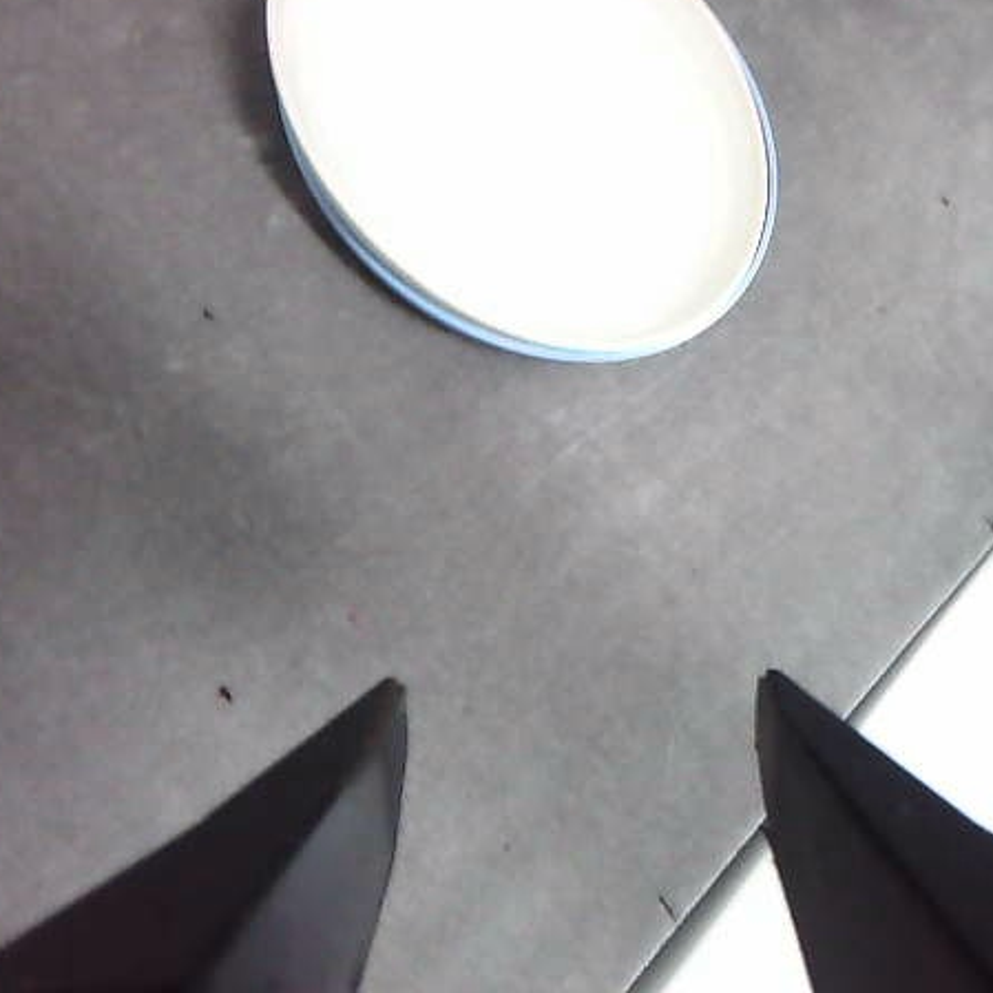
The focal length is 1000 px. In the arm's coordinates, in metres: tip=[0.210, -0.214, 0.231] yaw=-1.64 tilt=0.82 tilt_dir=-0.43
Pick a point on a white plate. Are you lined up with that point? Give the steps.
White plate: pixel (527, 131)
Going straight down, the gripper lands at: (350, 817)
Gap right in the image ≈ 0.045 m
Gap up in the image ≈ 0.258 m
Image right, in the arm's axes = (cos(yaw), sin(yaw)) = (cos(-1.64), sin(-1.64)) = (-0.069, -0.998)
Image up, in the arm's axes = (-sin(yaw), cos(yaw)) = (0.998, -0.069)
Move = gap right · image right + gap up · image up = 0.045 · (-0.069, -0.998) + 0.258 · (0.998, -0.069) = (0.254, -0.063) m
Goal = tip + move = (0.210, -0.214) + (0.254, -0.063) = (0.464, -0.277) m
Distance to move = √(0.254² + (-0.063)²) = 0.262 m
Lined up (within 0.02 m)? 0.262 ≥ 0.02, so no
